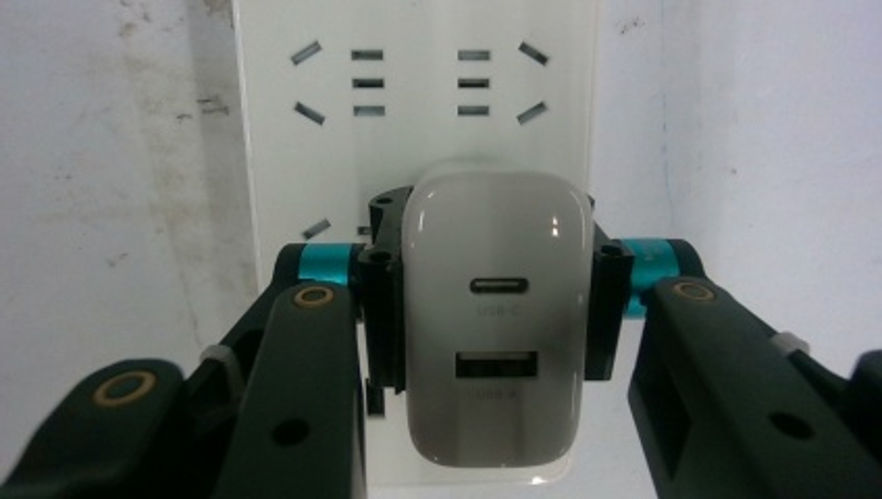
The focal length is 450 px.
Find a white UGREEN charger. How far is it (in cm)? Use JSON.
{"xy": [498, 235], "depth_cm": 8.2}
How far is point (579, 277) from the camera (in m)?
0.084
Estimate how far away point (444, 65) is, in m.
0.107
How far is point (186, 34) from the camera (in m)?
0.131
